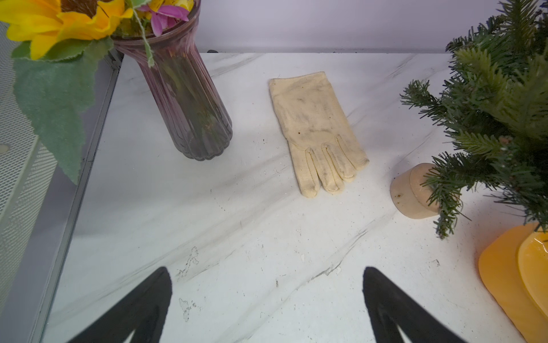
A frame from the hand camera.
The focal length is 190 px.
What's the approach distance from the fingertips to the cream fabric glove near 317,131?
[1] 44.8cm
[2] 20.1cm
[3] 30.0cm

3

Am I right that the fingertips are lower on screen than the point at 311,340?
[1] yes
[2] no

2

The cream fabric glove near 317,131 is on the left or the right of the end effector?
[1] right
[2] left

1

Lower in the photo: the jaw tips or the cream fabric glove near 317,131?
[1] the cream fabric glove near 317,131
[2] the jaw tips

2

